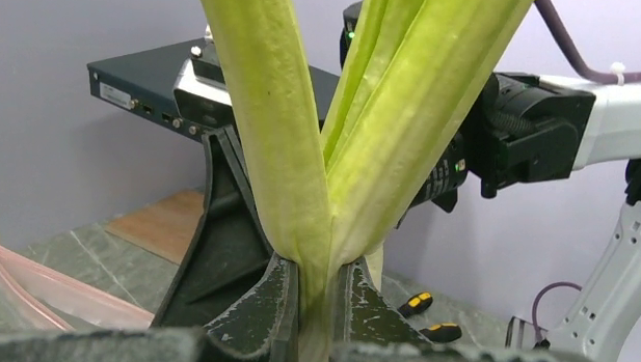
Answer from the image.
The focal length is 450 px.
Question: How far from the camera would you say the spot at pixel (89,156) is? Measure in cm.
Answer: 73.6 cm.

Question: depth of the spot at pixel (569,231)
Measure in cm.
Answer: 72.4 cm.

Question: When you look at this picture and think about how far things are from the camera, which would you say is nearer, the spot at pixel (612,1) or the spot at pixel (268,181)?
Answer: The spot at pixel (268,181).

Question: Camera distance of the spot at pixel (324,241)? Measure in cm.
Answer: 11.7 cm.

Question: Is the spot at pixel (240,288) nearer than 9.2 cm to the camera or not? Answer yes or no.
Answer: No.

Question: Distance of the spot at pixel (573,218) from the lens? Measure in cm.
Answer: 71.5 cm.

Question: I'd like to know the distance between the spot at pixel (573,218) and the spot at pixel (612,1). Measure in cm.
Answer: 33.1 cm.

